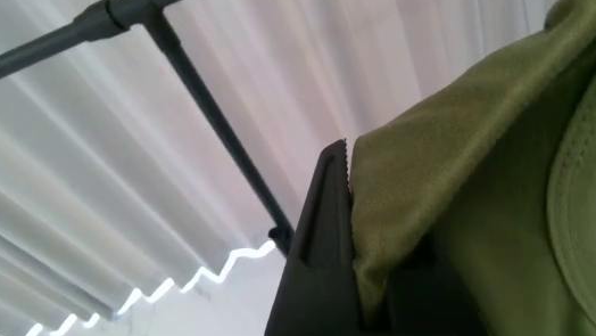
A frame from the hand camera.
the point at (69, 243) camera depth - 1.4 m
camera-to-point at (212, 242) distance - 1.5 m
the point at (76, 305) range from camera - 1.6 m
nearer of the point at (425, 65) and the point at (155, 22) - the point at (155, 22)
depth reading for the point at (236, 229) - 1.5 m
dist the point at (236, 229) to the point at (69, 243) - 0.6 m
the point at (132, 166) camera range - 1.2 m
